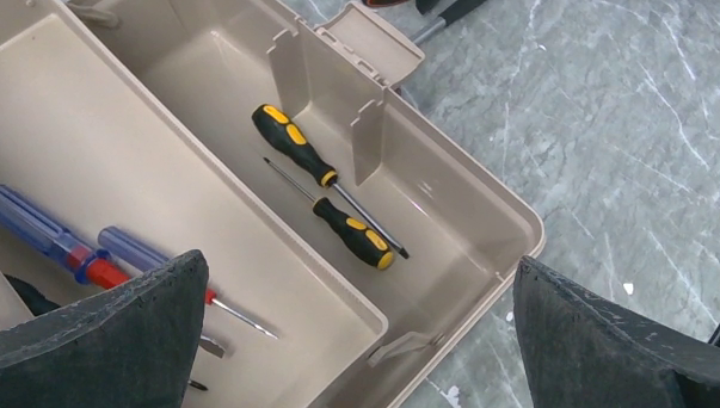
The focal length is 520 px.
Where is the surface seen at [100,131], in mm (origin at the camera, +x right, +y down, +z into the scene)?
(-181, -51, 367)

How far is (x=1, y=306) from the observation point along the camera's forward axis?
22.6cm

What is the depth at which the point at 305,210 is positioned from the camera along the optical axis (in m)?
0.47

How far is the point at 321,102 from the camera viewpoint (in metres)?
0.49

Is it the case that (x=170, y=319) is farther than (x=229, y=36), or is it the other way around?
(x=229, y=36)

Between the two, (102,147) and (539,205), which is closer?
(102,147)

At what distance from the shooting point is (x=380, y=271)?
1.455 feet

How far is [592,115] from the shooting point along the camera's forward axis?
501 millimetres

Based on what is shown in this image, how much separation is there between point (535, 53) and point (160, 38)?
1.265 ft

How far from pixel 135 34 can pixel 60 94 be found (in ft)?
0.47

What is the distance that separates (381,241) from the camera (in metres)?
0.43

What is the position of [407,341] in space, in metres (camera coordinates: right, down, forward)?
(0.028, 0.081, 0.303)

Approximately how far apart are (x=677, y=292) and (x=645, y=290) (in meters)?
0.03

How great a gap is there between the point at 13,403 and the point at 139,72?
20.21 inches

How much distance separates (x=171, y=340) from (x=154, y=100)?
24.6cm

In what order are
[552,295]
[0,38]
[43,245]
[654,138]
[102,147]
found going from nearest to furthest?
[552,295], [43,245], [102,147], [0,38], [654,138]

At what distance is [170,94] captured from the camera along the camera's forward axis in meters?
0.53

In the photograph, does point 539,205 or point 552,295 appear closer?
point 552,295

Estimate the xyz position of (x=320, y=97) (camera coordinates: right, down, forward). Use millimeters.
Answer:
(-36, -100, 485)

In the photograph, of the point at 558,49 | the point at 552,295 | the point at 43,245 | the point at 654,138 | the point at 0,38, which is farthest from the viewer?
the point at 558,49

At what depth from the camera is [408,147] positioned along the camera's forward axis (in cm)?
41.7

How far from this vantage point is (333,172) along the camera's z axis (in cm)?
46.9

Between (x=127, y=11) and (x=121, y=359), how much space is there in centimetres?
46.5
